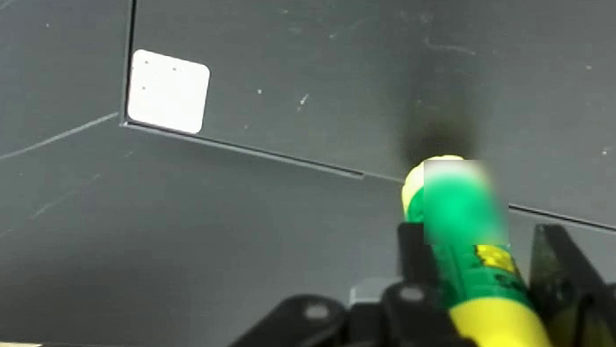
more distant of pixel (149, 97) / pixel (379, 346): pixel (149, 97)
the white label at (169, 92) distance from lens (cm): 23.6
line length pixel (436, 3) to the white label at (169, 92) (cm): 9.7
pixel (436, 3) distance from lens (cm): 21.4
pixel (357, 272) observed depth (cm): 35.9
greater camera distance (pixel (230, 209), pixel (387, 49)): pixel (230, 209)
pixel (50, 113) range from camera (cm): 32.7
